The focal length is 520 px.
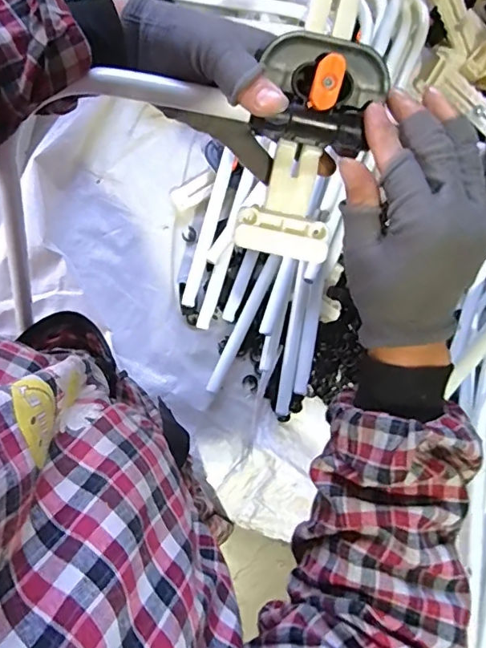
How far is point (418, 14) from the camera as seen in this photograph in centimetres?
69.7

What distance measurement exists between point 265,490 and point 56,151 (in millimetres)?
488

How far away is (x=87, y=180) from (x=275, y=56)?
43.8 centimetres

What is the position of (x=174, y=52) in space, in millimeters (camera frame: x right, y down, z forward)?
(-41, -162, 294)

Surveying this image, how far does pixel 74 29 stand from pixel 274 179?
0.491ft

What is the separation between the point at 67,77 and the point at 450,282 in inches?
9.93

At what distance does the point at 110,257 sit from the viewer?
2.178 feet

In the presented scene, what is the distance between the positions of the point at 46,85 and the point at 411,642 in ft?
1.245

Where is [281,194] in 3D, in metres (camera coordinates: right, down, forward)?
(0.025, -0.087, 0.341)

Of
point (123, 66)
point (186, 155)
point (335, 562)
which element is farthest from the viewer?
point (186, 155)

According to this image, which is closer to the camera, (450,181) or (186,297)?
(450,181)

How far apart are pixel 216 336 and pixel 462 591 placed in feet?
1.313

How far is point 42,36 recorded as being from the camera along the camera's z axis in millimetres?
268

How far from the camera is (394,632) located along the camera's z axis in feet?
1.036

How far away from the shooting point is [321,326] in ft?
2.205

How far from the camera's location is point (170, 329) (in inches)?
25.93

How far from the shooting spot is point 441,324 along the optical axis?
32.1 cm

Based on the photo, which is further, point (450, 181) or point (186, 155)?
point (186, 155)

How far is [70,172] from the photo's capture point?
0.657m

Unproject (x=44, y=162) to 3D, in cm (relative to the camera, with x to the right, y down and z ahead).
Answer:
(-24.4, -19.9, 60.6)

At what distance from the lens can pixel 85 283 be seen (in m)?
0.657

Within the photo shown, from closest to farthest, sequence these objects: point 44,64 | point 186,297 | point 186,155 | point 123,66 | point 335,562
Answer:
point 44,64 < point 123,66 < point 335,562 < point 186,297 < point 186,155
